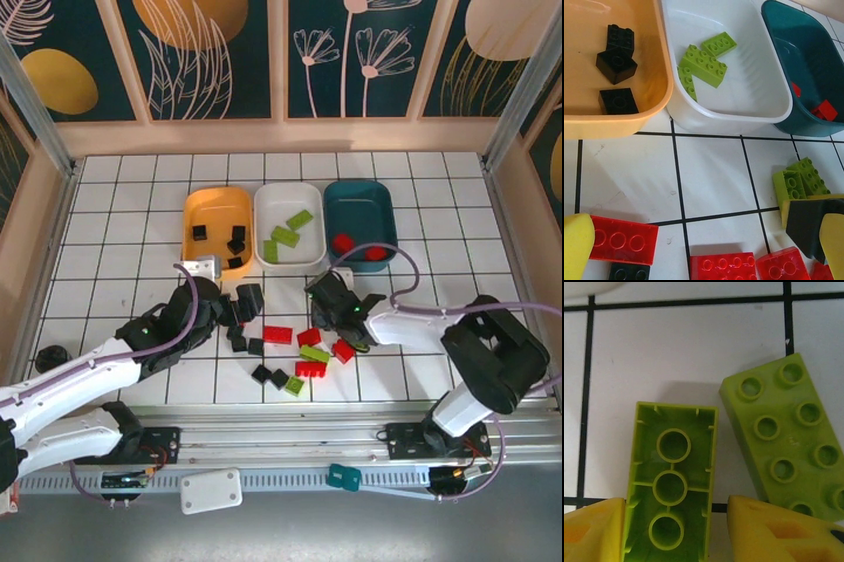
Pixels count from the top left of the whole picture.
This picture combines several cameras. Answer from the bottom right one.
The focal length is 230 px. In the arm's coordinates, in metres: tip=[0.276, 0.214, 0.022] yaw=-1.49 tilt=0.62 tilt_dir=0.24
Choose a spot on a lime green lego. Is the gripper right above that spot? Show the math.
Lime green lego: pixel (671, 474)
Going straight down, the gripper lands at: (675, 509)
Offset right in the picture ≈ -0.001 m
Offset up in the picture ≈ 0.014 m
Picture right, in the arm's axes = (cos(yaw), sin(yaw)) = (cos(-1.49), sin(-1.49)) = (0.081, -0.997)
Picture up, in the arm's axes = (-sin(yaw), cos(yaw)) = (0.997, 0.081)
Move = offset right · picture right + offset up · picture up = -0.001 · (0.081, -0.997) + 0.014 · (0.997, 0.081) = (0.014, 0.002) m
Target = tip + move = (0.276, 0.214) + (0.014, 0.002) = (0.290, 0.216) m
Length of the move = √(0.014² + 0.002²) = 0.014 m
Lined up (within 0.02 m)? 0.014 < 0.02, so yes
